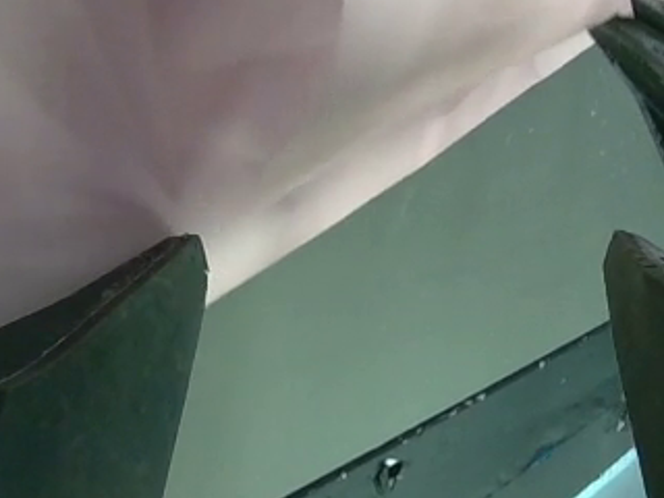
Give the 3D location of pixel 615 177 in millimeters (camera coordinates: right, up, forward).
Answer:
(154, 39, 430)

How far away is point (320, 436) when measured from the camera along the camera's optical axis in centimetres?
32.3

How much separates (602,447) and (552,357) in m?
0.119

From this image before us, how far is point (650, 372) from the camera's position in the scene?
0.397 feet

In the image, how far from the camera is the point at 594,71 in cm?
37.8

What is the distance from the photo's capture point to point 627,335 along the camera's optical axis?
133 mm

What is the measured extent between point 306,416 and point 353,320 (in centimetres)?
3.9

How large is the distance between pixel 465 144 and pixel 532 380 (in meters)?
0.163

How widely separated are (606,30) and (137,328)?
141 mm

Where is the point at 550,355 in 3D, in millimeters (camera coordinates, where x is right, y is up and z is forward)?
(119, -58, 444)

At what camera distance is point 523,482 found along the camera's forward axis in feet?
1.499

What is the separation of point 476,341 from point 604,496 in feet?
0.807

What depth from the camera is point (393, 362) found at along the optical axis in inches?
13.40

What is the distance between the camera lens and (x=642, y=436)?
12.7cm

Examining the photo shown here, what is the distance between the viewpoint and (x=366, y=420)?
0.341m

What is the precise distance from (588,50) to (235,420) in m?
0.230

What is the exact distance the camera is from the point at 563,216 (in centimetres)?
40.4

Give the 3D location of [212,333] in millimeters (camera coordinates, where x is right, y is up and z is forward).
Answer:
(-37, -26, 265)
